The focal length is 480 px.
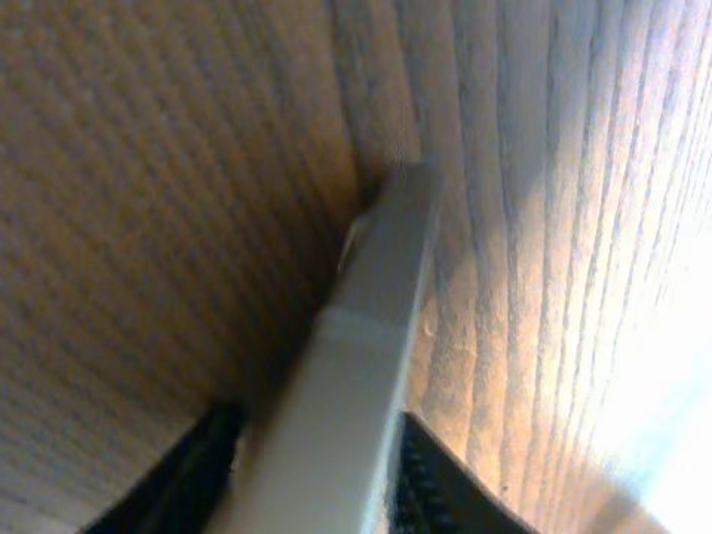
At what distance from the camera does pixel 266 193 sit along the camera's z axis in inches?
2.90

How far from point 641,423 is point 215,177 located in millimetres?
328

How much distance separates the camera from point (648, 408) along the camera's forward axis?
29.7cm

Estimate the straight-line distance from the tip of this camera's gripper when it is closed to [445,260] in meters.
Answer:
0.047

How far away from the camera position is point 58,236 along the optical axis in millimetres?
59

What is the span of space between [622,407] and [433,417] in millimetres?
170

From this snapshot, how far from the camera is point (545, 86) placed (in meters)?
0.096

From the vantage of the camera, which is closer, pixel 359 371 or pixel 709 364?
pixel 359 371

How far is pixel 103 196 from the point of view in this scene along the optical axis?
0.197 ft

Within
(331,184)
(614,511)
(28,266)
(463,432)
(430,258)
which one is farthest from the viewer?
(614,511)

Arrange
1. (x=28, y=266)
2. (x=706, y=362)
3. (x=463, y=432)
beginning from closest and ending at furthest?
(x=28, y=266), (x=463, y=432), (x=706, y=362)

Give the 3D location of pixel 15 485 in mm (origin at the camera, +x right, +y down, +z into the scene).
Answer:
(-57, 37, 76)

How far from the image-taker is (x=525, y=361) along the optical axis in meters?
0.162

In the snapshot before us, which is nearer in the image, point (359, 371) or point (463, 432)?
point (359, 371)

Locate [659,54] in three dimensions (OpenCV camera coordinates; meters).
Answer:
(0.067, -0.048, 0.113)

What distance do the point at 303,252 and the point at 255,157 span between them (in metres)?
0.020

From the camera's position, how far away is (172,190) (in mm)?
65

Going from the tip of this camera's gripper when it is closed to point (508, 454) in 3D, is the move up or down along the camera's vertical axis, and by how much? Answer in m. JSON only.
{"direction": "down", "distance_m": 0.043}

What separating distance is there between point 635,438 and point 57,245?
361mm

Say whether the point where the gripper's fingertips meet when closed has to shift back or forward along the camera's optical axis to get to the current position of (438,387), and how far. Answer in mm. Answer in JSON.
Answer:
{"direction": "forward", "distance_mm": 43}

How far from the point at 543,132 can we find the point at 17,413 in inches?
4.31

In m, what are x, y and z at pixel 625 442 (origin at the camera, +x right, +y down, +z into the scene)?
(0.166, 0.109, 0.311)

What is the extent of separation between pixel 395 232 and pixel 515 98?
37 mm

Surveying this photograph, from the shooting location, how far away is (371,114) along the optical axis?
7.7cm

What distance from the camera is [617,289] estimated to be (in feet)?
0.570

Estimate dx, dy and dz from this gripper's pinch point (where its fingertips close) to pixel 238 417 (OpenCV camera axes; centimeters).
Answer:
(-1.5, -0.3, 0.1)
